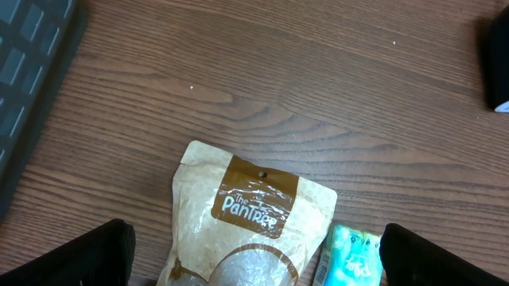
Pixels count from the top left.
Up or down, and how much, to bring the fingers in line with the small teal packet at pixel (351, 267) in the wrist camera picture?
Down by 0.128 meters.
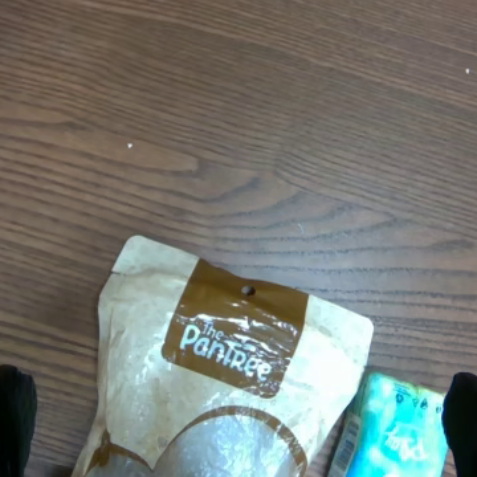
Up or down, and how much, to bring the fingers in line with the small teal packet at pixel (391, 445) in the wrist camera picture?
Down by 0.128 meters.
